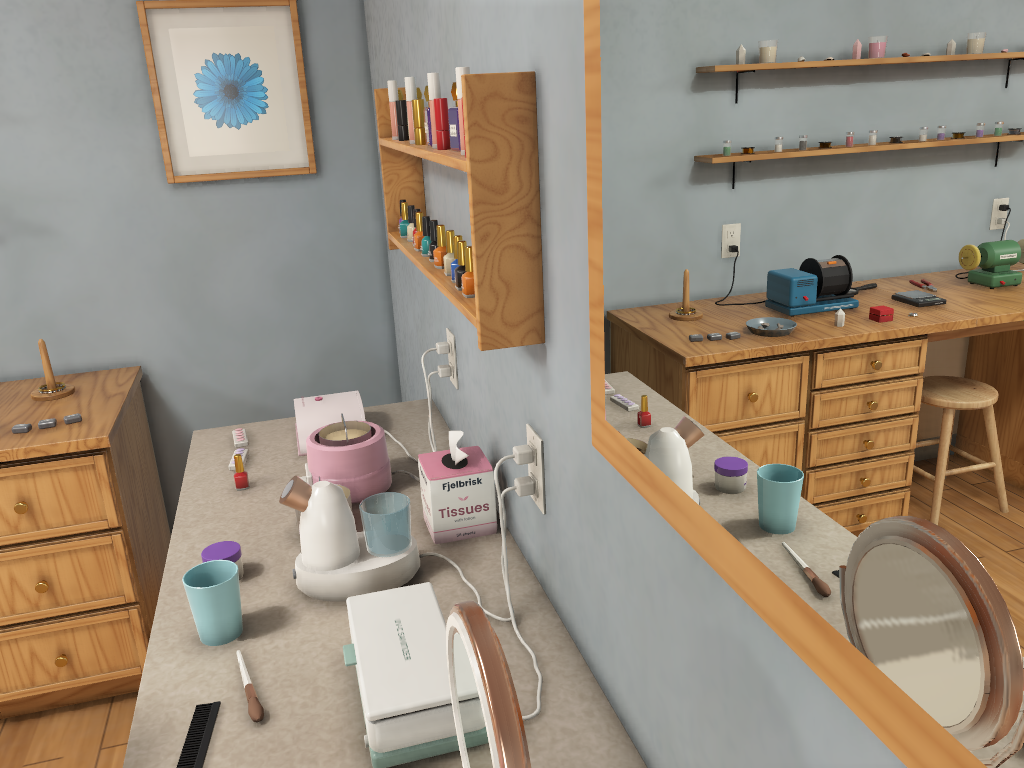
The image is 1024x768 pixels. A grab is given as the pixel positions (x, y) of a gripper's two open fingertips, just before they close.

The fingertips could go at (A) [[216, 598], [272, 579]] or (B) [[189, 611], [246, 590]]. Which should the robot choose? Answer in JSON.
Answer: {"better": "B", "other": "slips"}

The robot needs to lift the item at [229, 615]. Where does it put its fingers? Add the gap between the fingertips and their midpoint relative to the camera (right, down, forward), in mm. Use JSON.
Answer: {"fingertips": [[186, 610], [246, 592]], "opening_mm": 82, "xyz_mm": [-416, 306, 1195]}

